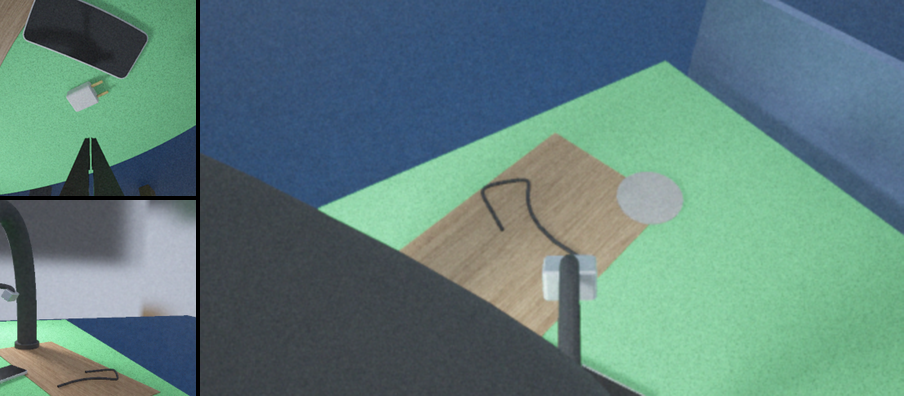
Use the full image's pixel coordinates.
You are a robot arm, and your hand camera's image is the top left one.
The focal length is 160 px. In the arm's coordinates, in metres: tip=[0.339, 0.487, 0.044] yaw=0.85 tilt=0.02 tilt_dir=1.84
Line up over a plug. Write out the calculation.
Plug: at (84, 96)
Going straight down, the gripper lands at: (88, 93)
Gap right in the picture ≈ -0.006 m
Gap up in the picture ≈ -0.004 m
Picture right, in the arm's axes = (cos(yaw), sin(yaw)) = (cos(0.85), sin(0.85)) = (0.660, 0.751)
Picture up, in the arm's axes = (-sin(yaw), cos(yaw)) = (-0.751, 0.660)
Move = gap right * picture right + gap up * picture up = -0.006 * (0.660, 0.751) + (-0.004) * (-0.751, 0.660) = (-0.001, -0.007) m
Goal = tip + move = (0.339, 0.487) + (-0.001, -0.007) = (0.338, 0.480) m
Length of the move = sqrt((-0.001)^2 + (-0.007)^2) = 0.007 m
Already lined up (within 0.02 m)? 0.007 < 0.02, so yes
